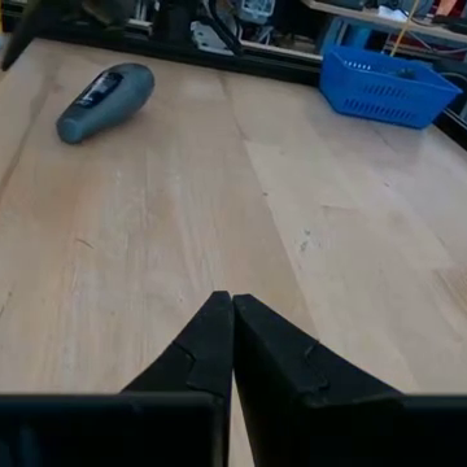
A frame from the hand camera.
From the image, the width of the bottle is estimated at 0.040 metres.
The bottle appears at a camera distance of 0.351 metres.
